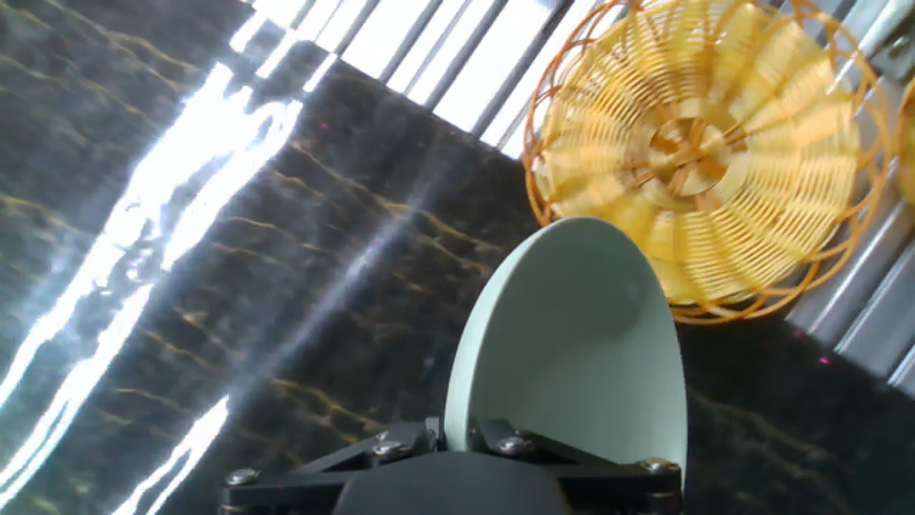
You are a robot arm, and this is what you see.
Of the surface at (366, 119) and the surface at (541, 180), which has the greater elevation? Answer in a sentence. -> It's the surface at (541, 180).
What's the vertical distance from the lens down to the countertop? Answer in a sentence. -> It's 445 millimeters up.
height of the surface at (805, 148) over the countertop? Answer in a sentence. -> Its height is 21 millimeters.
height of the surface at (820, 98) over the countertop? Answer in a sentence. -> Its height is 25 millimeters.
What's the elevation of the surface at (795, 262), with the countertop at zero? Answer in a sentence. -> Its height is 36 millimeters.
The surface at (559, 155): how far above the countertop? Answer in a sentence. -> It's 21 millimeters up.
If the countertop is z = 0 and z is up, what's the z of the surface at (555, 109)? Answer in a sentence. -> It's 28 millimeters up.
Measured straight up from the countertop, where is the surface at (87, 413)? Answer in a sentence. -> Its height is 0 millimeters.
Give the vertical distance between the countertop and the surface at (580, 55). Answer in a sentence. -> Its height is 26 millimeters.
